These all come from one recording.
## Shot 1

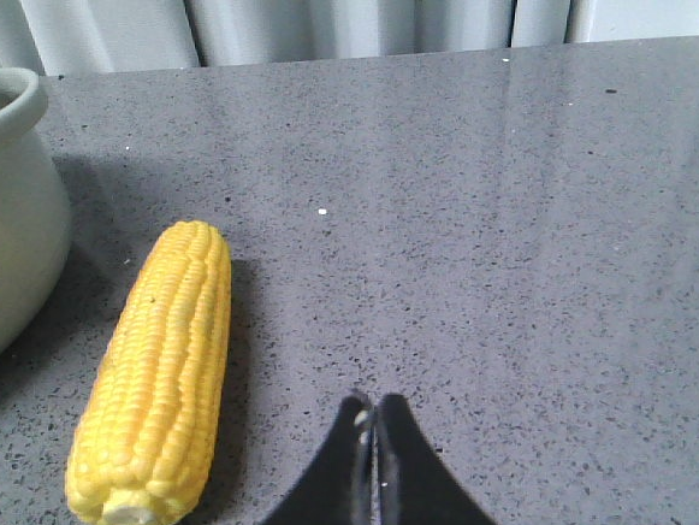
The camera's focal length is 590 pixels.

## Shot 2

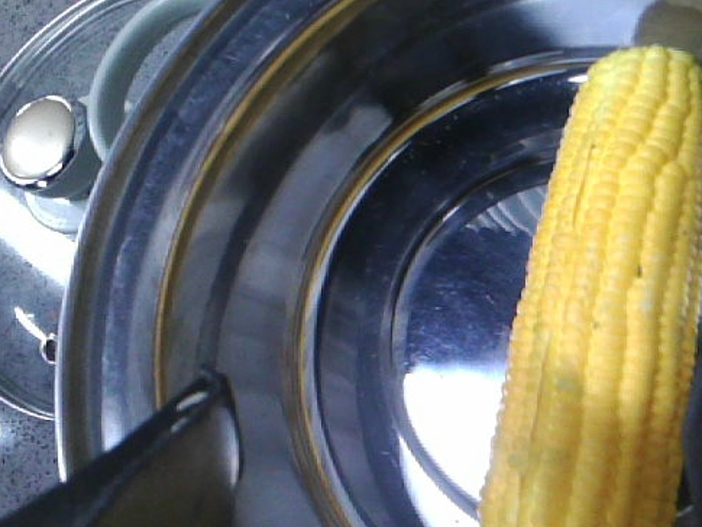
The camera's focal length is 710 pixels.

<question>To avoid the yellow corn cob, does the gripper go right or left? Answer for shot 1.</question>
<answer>Right</answer>
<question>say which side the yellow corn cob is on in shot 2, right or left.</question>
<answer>Right</answer>
